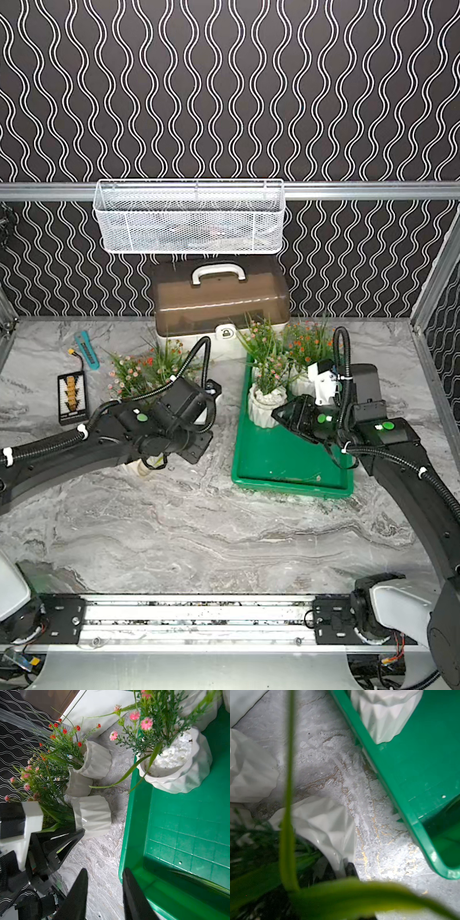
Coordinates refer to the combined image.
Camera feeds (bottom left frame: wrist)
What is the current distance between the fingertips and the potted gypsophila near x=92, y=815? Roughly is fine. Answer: Roughly 18cm
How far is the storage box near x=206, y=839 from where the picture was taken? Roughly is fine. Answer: Roughly 20cm
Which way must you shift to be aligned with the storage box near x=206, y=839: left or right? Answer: Right
